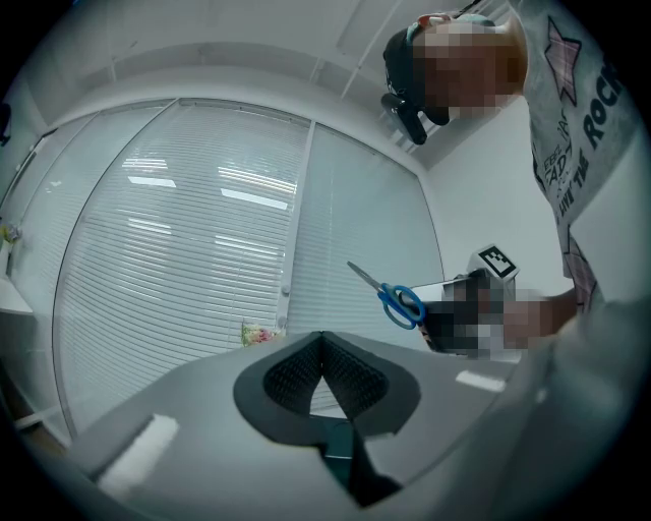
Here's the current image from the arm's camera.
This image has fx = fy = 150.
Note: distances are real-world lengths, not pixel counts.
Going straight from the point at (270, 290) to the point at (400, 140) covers 76.6in.
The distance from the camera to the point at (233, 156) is 23.6in.
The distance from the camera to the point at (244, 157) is 24.5in.
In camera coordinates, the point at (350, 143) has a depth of 39.4in.
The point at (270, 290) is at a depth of 20.2in.
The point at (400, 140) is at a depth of 53.1in.
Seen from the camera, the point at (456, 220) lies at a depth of 44.9in.
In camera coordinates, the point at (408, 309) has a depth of 7.7in.
